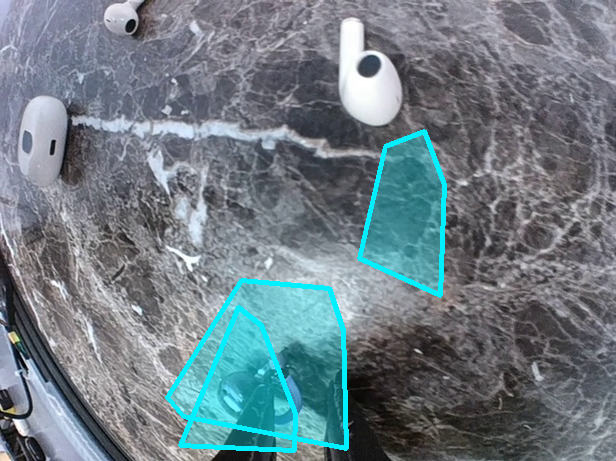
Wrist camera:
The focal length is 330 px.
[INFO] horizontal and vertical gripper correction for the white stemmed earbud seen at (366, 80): right by 1.4 cm, up by 8.8 cm
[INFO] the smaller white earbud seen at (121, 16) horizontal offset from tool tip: left by 7.8 cm
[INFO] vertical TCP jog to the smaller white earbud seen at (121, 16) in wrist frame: up by 12.6 cm
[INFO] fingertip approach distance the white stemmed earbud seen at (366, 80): 0.9 cm
